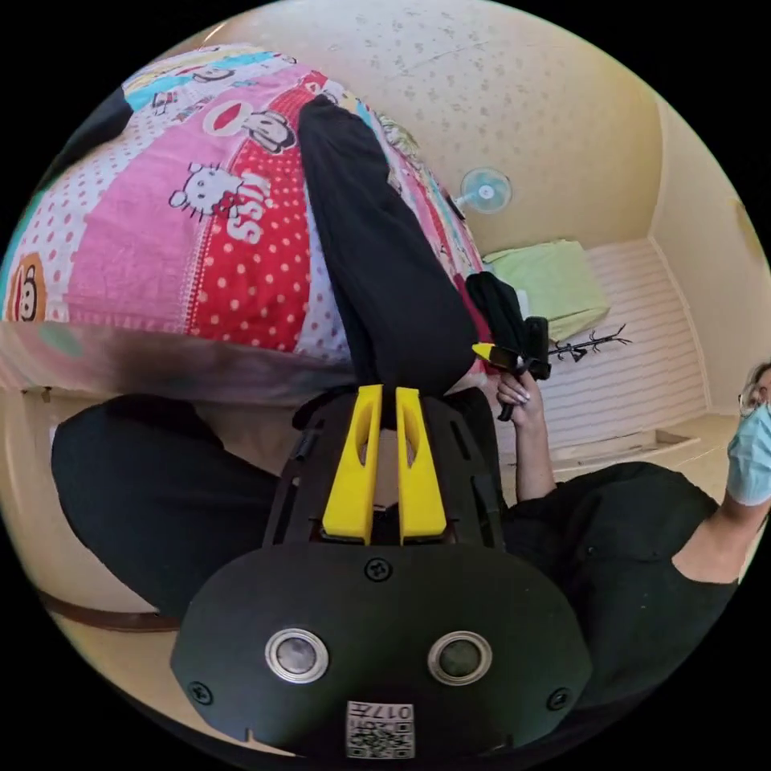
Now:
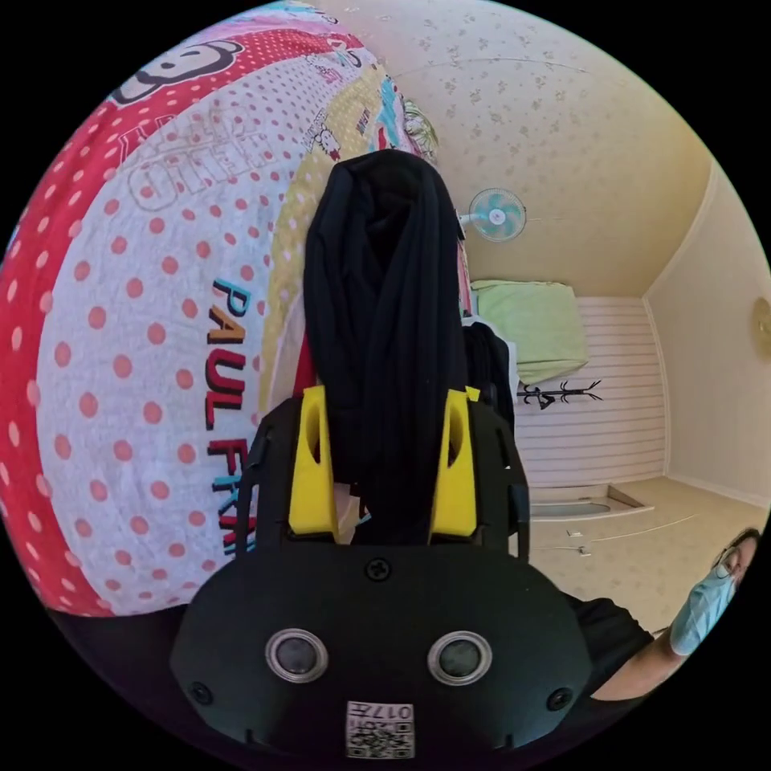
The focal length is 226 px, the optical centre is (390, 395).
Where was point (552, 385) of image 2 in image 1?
[582, 337]
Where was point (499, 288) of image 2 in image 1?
[510, 257]
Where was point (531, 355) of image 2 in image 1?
[555, 312]
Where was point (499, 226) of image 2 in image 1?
[490, 199]
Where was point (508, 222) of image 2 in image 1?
[498, 195]
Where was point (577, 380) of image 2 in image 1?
[604, 328]
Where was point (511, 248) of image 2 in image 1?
[511, 217]
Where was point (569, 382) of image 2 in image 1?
[597, 331]
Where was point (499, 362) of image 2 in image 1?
[503, 293]
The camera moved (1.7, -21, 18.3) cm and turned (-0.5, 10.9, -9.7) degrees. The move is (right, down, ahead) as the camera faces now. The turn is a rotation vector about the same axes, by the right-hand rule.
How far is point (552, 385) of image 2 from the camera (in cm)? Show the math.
In image 1: (582, 337)
Lens distortion: too large to triangulate
Depth by eye: about 214.5 cm
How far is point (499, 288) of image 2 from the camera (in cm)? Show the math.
In image 1: (510, 257)
Lens distortion: too large to triangulate
Depth by eye: about 217.2 cm
